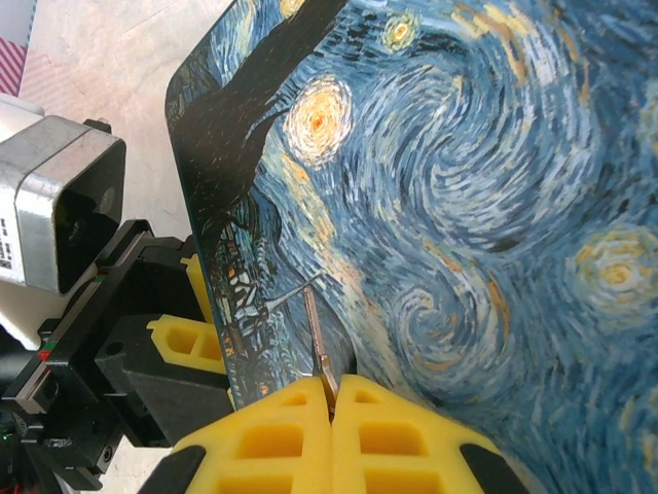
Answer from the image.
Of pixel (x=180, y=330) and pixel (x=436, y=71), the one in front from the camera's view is pixel (x=436, y=71).
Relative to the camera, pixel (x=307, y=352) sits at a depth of 4.0 inches.
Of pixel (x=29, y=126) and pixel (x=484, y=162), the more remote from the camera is pixel (x=29, y=126).
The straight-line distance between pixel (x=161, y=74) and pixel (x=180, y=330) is 9.2 inches.
